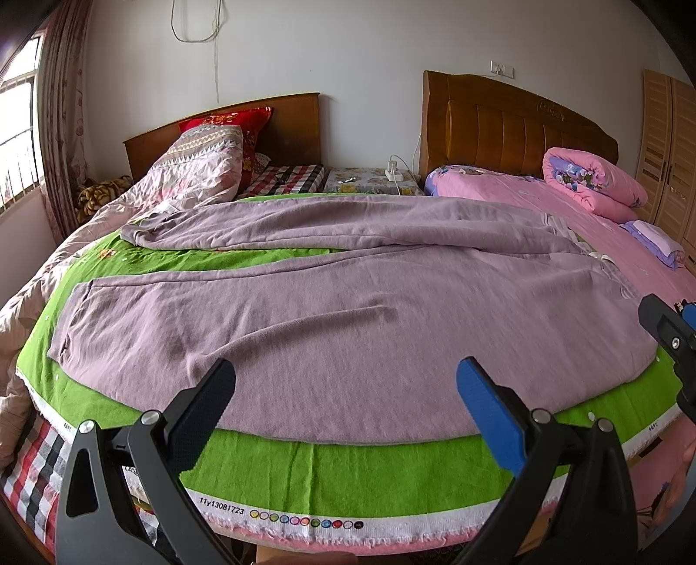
Give the pixel coordinates of a green cloth. (348, 470)
How far is the pants at (348, 322) from me, looking through this camera? Round it. 26 centimetres
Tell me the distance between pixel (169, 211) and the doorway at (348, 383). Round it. I don't see the doorway anywhere in the frame.
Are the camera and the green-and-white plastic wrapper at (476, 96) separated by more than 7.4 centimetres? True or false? No green-and-white plastic wrapper in view, so I can't say.
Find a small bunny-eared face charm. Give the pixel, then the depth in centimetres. I can't find the small bunny-eared face charm in this picture.
